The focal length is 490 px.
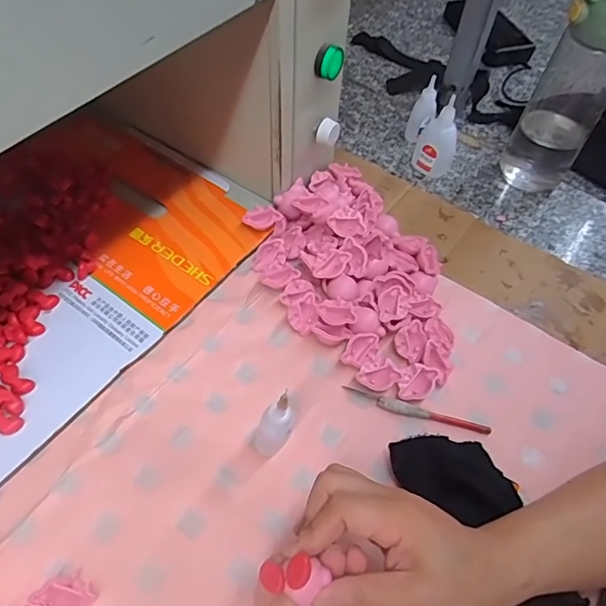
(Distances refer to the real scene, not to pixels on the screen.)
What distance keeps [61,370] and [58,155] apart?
0.26 m

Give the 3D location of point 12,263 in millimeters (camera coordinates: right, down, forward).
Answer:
(-258, -35, 430)

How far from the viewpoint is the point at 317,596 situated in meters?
0.26

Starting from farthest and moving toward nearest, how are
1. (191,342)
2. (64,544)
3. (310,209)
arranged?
(310,209) > (191,342) > (64,544)

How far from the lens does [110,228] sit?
48.3 centimetres

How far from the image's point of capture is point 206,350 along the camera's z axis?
0.43m

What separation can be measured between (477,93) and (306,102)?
274mm

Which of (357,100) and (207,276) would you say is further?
(357,100)

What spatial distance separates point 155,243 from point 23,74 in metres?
0.25

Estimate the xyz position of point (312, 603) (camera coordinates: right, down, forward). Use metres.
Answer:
(0.005, 0.159, 0.257)

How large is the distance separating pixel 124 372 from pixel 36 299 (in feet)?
0.35

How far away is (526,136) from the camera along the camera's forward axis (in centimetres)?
54.6

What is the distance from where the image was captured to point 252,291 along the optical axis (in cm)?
46.3

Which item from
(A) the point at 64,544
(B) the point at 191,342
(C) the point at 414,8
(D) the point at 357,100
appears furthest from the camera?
(C) the point at 414,8

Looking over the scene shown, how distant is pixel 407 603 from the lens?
0.25 metres

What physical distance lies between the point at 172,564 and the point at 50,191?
14.48 inches

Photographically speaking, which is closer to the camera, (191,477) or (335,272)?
(191,477)

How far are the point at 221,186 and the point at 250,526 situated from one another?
1.117ft

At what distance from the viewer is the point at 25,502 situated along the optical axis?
13.65 inches

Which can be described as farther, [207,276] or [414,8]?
[414,8]

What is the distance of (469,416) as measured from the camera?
0.40 metres

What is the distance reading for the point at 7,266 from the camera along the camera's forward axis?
0.43 m

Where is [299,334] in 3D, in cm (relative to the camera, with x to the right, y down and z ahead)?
(-0.3, 2.8, 44.1)
